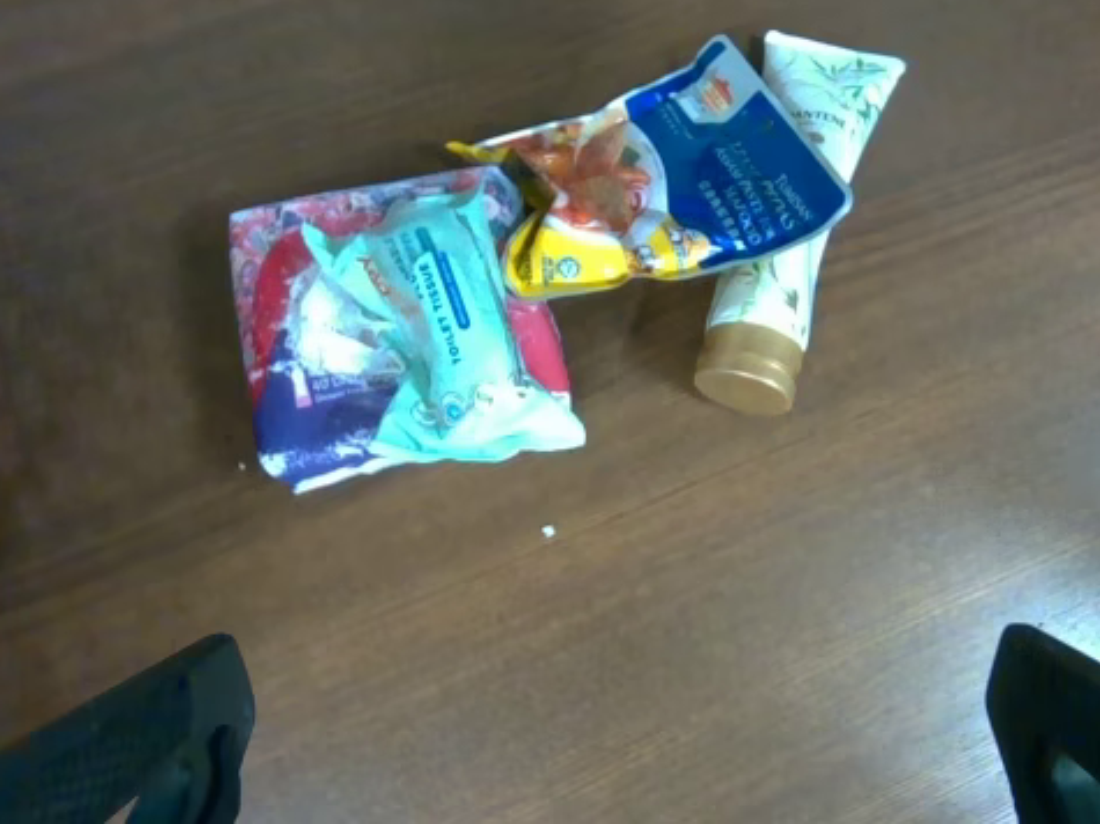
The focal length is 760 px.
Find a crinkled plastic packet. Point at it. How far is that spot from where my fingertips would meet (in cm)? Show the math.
Where the fingertips would meet: at (616, 676), depth ≈ 9.5 cm
Crinkled plastic packet: at (682, 186), depth ≈ 36.4 cm
Ahead = object depth − fingertip depth = 36.4 − 9.5 = 26.9 cm
Right of the fingertips ≈ 2.9 cm
Down from the fingertips ≈ -14.2 cm
Total distance = √(ahead² + right² + down²) = √(26.9² + 2.9² + (-14.2)²) = 30.6 cm
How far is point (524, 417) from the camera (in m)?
0.29
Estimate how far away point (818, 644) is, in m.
0.36
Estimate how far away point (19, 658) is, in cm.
33.7
